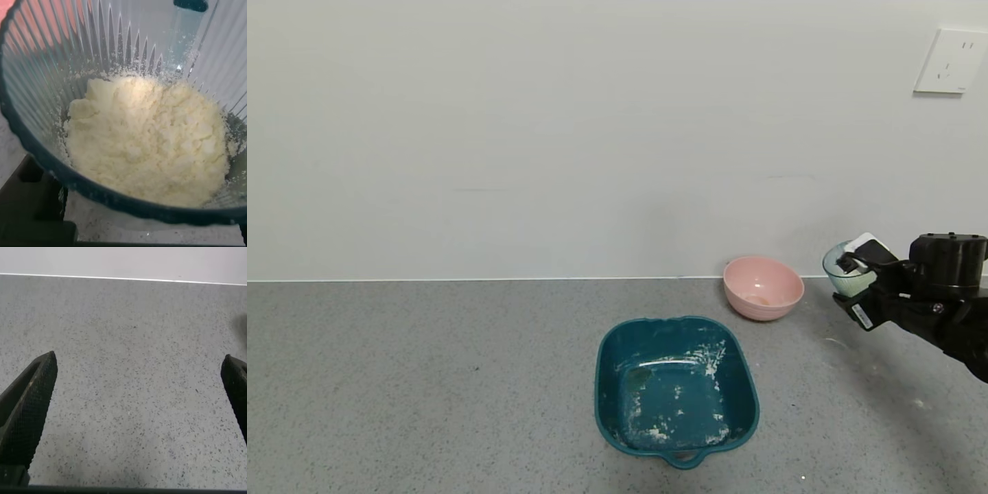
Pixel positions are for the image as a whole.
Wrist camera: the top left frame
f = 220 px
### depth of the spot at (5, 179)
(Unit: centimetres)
about 18.2 centimeters

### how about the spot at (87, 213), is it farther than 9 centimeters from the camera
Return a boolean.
true

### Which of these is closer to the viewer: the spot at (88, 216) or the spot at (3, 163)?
the spot at (3, 163)

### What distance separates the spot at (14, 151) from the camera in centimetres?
about 19.0 centimeters

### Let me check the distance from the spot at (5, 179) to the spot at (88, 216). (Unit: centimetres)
about 8.3 centimeters

